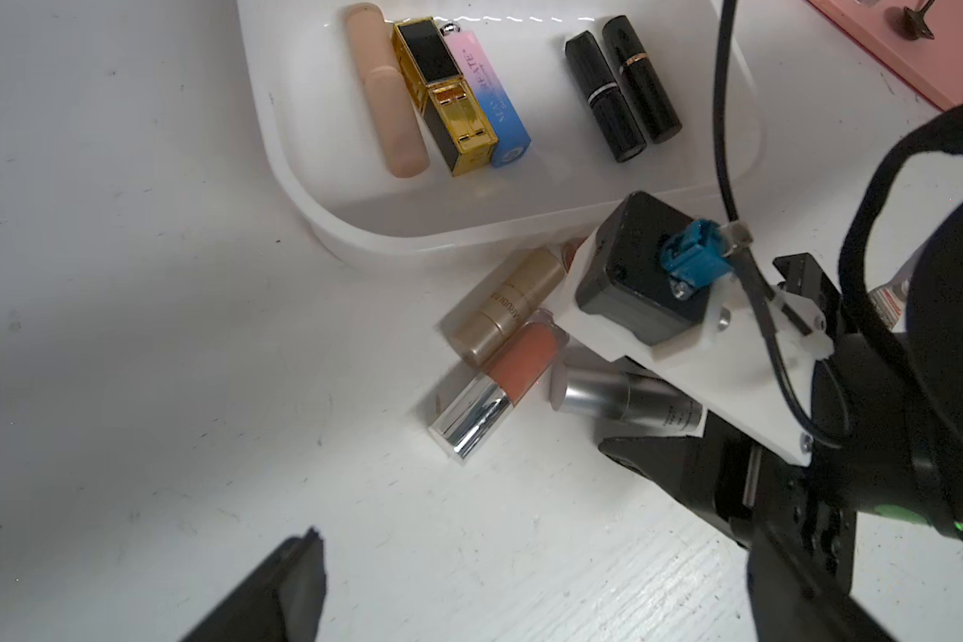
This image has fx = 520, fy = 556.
**Question:** Which way, right or left in the camera's view, would the tan tube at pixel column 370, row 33 move if kicked on the side turned away from the black square-capped lipstick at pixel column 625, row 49?
**Answer:** right

**Question:** If I crop the image to keep only what lies left of the gripper, will the black square-capped lipstick still be in the crop?
**Answer:** no

**Question:** If the tan tube slid straight toward the gripper, which way would it move across this image, left or right?
**Answer:** right

